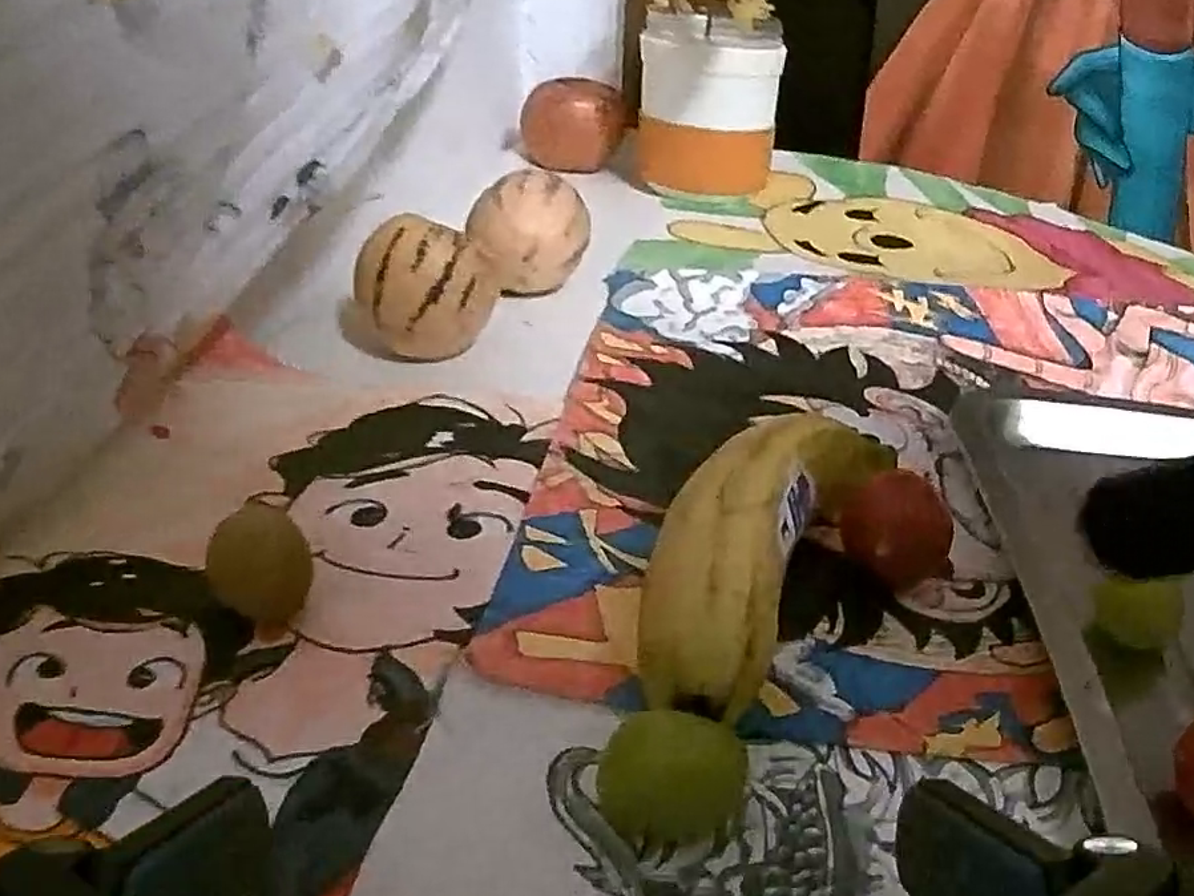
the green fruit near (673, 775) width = 3 centimeters
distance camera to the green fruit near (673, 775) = 17 centimeters
